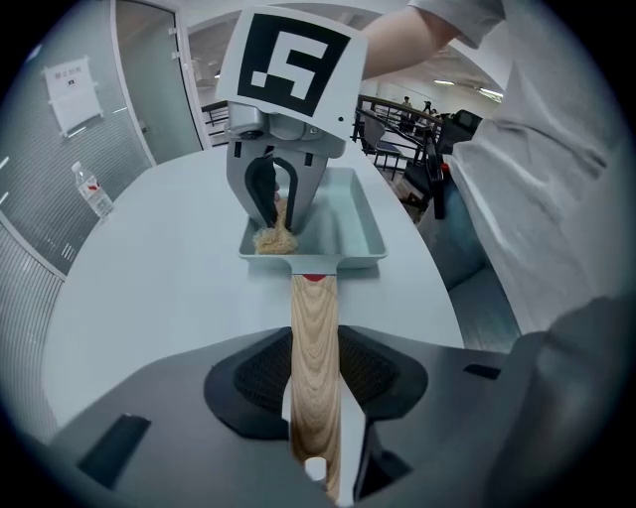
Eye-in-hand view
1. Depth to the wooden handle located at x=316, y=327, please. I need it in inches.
4.3 inches
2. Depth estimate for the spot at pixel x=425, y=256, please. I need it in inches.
7.1 inches
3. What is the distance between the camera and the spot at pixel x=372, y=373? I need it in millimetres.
65 millimetres
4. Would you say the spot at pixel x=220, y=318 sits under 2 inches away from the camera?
no
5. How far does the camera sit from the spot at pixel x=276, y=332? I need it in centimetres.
9.7 centimetres
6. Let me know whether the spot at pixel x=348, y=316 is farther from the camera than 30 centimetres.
no
